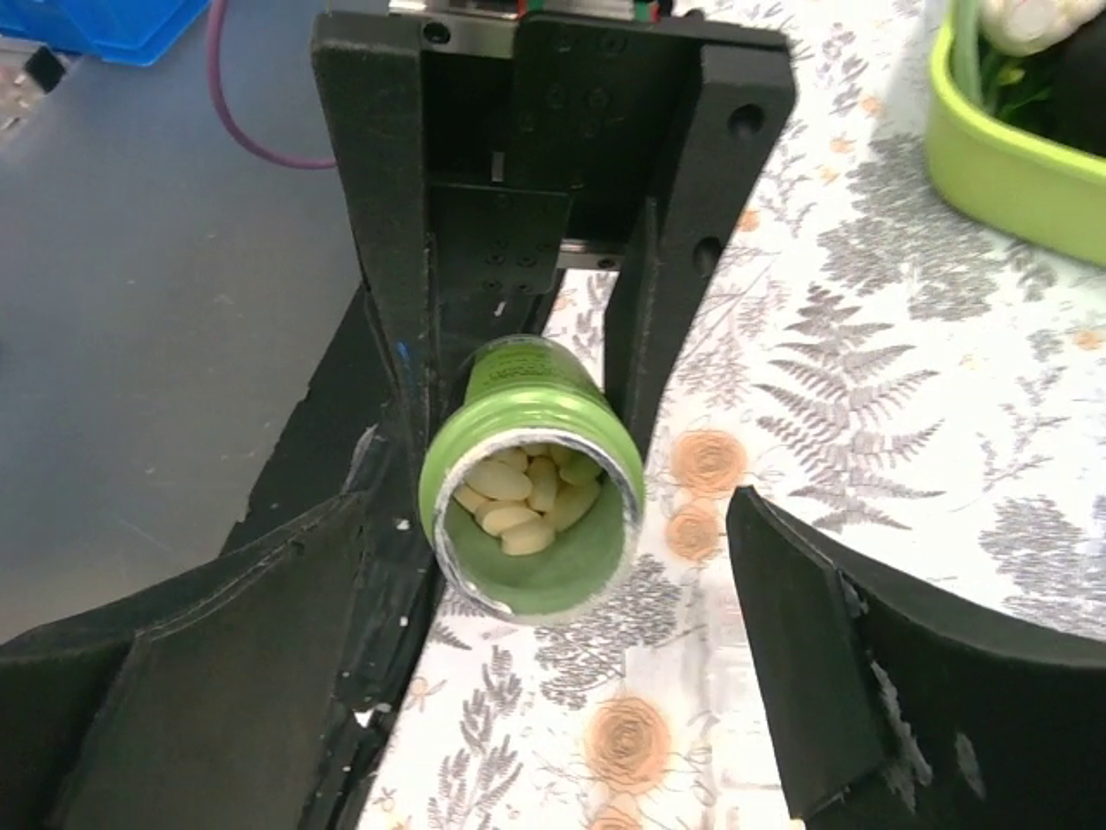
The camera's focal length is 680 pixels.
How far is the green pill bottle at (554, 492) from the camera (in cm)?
14.0
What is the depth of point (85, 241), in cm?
50.6
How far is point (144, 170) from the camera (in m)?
0.534
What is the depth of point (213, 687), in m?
0.084
